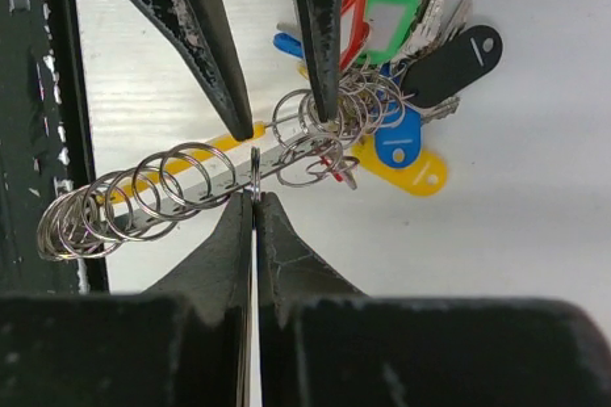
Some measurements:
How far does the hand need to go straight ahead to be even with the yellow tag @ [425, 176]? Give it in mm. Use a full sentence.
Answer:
The forward distance from the fingertips along the gripper's pointing direction to the yellow tag @ [425, 176] is 59 millimeters.
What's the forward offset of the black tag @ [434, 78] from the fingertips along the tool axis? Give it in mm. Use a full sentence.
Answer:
Depth-wise, along the approach, the black tag @ [434, 78] lies in front of the fingers by 81 millimeters.
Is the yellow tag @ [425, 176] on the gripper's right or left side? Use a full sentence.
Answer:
Aligning the TCP with the yellow tag @ [425, 176] requires a shift to the right.
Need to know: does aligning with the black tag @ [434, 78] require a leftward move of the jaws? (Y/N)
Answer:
N.
